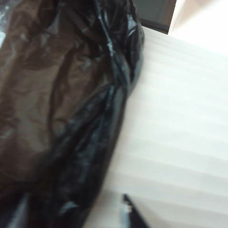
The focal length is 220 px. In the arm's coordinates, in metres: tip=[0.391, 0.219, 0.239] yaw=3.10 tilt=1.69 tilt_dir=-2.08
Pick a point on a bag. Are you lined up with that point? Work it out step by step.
Bag: at (35, 119)
Spot straight below the gripper: (101, 205)
Error right in the picture ≈ 0.032 m, ignoring height (the point only appears left of the landing spot because of the viewpoint)
Error up in the picture ≈ -0.014 m, ignoring height (the point only appears above the landing spot because of the viewpoint)
Picture right, in the arm's axes = (cos(yaw), sin(yaw)) = (cos(3.10), sin(3.10)) = (-0.999, 0.042)
Picture up, in the arm's axes = (-sin(yaw), cos(yaw)) = (-0.042, -0.999)
Move = error right · picture right + error up · picture up = 0.032 · (-0.999, 0.042) + (-0.014) · (-0.042, -0.999) = (-0.031, 0.015) m
Goal = tip + move = (0.391, 0.219) + (-0.031, 0.015) = (0.360, 0.234) m
Distance to move = √((-0.031)² + 0.015²) = 0.034 m
Lined up (within 0.02 m)? 0.034 ≥ 0.02, so no
